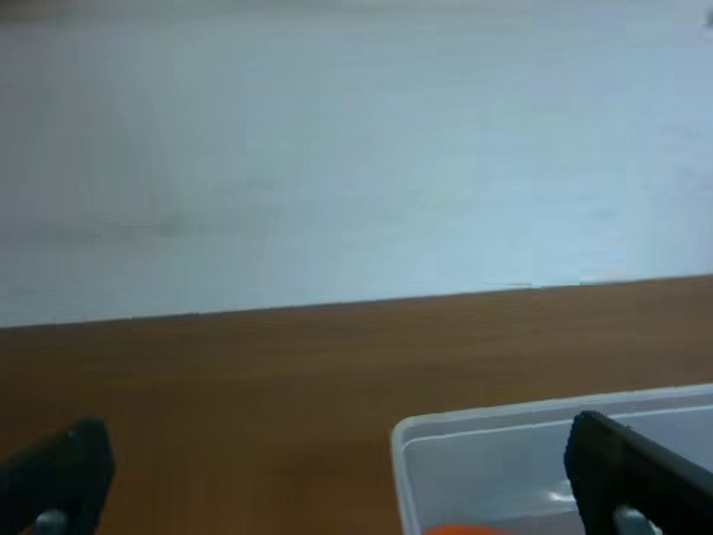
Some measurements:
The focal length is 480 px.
Going by depth from the camera, is the container seen at (490,437) the nearer one relative to the spot at pixel (525,247)? Yes
How far away does the spot at pixel (520,24) sit from the point where this was shot in inches? Round it. Approx. 22 inches
Estimate the camera's range to the spot at pixel (315,121). Report lengths in inches. Round it. Approx. 23 inches
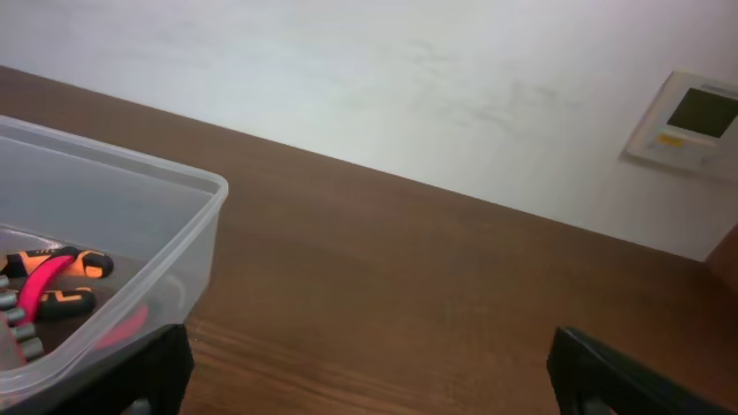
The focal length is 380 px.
Going by depth from the camera, is the small wall panel seen at (690,121) the nearer one relative to the spot at pixel (694,386)? No
How far away does the spot at pixel (180,369) sit from the point where this was shot in inches? Round it. Approx. 4 inches
Estimate the camera's range to the spot at pixel (84,152). Report lengths in inches. Round it. Approx. 11 inches
